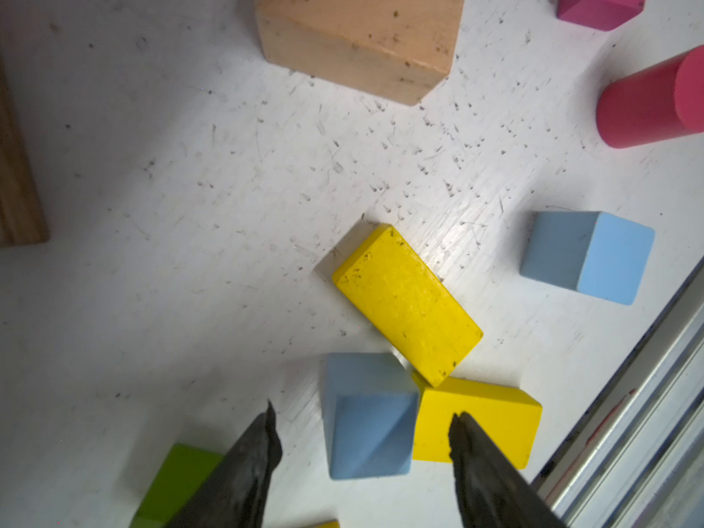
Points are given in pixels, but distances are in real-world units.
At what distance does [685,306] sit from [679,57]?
5.06 inches

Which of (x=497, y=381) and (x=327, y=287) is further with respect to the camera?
(x=497, y=381)

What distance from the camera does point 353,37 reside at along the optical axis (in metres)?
0.085

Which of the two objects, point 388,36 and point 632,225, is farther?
point 632,225

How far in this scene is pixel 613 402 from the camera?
16.5 cm

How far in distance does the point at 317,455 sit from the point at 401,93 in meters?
0.145

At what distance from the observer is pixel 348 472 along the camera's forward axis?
10.6 cm

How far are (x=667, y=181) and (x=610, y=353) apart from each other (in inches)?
3.46

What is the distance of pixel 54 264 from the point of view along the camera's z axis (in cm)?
10.7

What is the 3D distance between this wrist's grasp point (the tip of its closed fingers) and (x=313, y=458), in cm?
5.3

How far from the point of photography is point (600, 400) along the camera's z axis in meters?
0.170

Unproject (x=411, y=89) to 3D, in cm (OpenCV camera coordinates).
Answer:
(2.1, -5.9, 10.4)

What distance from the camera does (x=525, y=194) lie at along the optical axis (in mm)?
133

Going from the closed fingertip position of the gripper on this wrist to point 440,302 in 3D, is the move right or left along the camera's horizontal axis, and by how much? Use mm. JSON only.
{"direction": "right", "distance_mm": 32}

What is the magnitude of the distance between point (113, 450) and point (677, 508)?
29.8 centimetres

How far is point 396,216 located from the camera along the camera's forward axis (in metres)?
0.124

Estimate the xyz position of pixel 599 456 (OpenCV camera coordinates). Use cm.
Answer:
(13.7, 10.0, 16.1)

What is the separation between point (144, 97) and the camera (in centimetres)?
10.4

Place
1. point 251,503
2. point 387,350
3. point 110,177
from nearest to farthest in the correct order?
point 251,503
point 110,177
point 387,350

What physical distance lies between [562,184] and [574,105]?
33mm

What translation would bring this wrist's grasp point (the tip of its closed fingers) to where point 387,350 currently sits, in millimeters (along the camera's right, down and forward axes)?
(13, -13, 36)

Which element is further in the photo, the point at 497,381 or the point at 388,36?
the point at 497,381

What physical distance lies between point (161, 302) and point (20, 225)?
0.145 feet

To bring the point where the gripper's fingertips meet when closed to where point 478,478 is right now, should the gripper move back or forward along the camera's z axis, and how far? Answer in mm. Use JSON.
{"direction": "back", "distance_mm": 22}

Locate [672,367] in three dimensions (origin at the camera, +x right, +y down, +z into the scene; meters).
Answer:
(0.185, 0.056, 0.165)

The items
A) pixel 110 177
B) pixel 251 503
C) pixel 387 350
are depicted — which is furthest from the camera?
pixel 387 350

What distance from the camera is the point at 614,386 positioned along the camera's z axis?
169 millimetres
